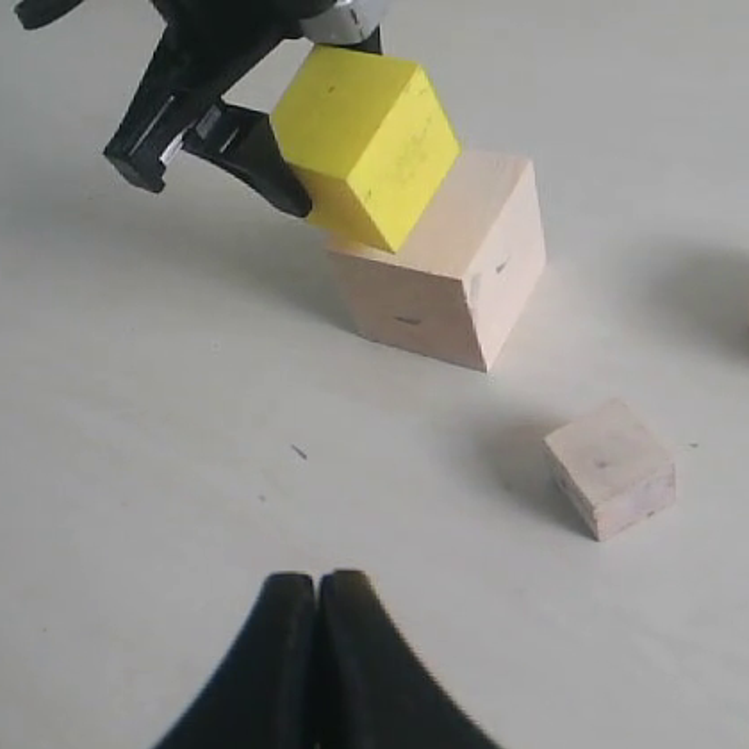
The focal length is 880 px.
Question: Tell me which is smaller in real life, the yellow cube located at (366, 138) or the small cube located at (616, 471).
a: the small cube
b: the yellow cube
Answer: a

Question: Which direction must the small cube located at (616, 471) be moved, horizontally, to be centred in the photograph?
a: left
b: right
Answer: a

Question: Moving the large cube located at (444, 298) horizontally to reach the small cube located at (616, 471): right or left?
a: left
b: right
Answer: b

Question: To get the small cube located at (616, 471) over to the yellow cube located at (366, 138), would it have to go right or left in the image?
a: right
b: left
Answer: b

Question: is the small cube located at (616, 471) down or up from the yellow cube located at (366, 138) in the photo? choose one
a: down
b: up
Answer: a

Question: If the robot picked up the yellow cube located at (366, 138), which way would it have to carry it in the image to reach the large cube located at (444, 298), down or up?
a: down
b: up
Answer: a

